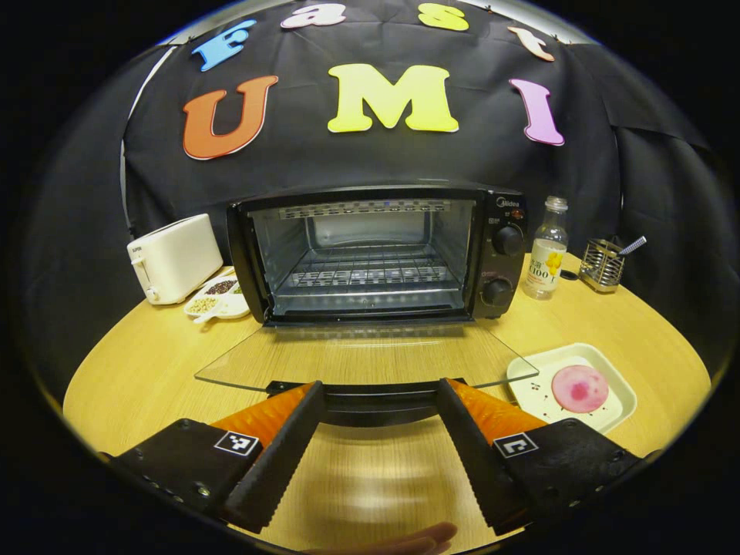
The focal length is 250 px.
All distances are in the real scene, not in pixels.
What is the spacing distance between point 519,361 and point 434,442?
0.418 feet

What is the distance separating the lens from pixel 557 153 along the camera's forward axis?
1.530ft

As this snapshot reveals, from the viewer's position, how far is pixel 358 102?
17.67 inches

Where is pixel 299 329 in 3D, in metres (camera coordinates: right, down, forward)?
(-0.095, 0.079, 0.315)

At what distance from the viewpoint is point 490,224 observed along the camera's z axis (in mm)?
216

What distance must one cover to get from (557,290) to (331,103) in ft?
2.19

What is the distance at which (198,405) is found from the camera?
0.608 ft

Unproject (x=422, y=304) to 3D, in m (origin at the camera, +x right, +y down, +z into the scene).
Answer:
(0.063, 0.038, 0.292)

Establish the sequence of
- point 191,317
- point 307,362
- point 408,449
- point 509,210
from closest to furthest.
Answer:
1. point 408,449
2. point 509,210
3. point 307,362
4. point 191,317

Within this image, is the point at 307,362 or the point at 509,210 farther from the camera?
the point at 307,362

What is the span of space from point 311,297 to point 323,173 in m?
0.37

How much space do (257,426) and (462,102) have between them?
740mm

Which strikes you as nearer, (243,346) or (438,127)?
(243,346)

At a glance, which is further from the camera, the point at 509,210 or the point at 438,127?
the point at 438,127

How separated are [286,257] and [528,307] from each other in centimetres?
37.4

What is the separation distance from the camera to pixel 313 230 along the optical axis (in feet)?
1.59

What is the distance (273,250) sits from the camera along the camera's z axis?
0.977 ft

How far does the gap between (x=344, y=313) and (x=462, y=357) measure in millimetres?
147

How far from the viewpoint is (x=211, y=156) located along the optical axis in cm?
47.0

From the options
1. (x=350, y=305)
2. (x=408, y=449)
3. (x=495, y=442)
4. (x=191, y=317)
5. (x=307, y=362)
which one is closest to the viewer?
(x=495, y=442)

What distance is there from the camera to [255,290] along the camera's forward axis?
270 mm

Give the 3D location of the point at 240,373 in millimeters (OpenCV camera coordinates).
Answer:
(-152, 125, 238)

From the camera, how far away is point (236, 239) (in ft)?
0.77
